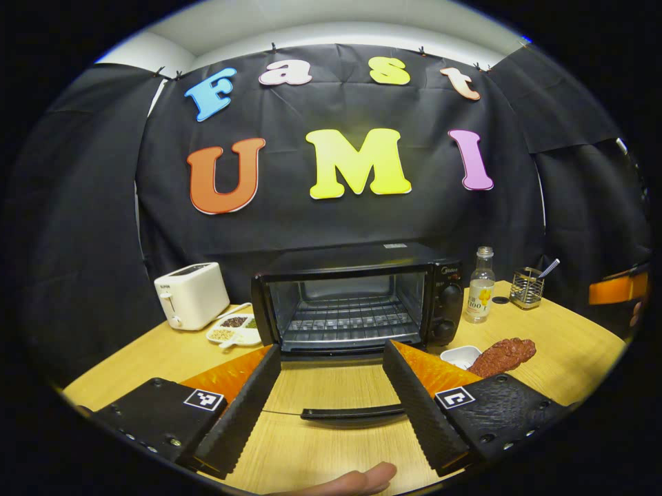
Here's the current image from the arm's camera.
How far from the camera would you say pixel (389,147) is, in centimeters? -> 67.0
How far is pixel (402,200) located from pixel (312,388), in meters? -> 0.632
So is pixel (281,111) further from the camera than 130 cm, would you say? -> No
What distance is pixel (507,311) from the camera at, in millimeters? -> 384
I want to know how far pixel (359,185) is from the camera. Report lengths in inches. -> 26.8
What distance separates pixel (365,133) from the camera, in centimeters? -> 68.0
